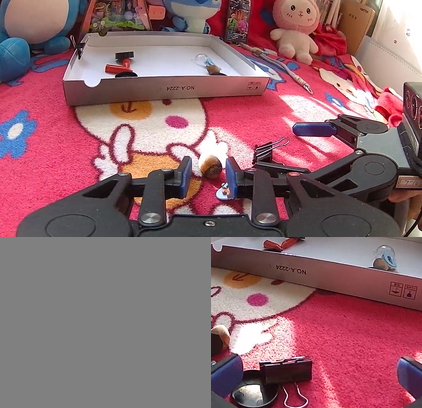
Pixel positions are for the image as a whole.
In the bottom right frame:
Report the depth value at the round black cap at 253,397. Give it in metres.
approximately 0.149 metres
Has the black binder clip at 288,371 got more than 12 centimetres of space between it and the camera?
yes
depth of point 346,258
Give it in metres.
approximately 0.325 metres
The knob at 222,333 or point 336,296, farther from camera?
point 336,296
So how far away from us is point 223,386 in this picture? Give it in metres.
approximately 0.105 metres
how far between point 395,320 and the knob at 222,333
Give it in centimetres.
approximately 14.8 centimetres
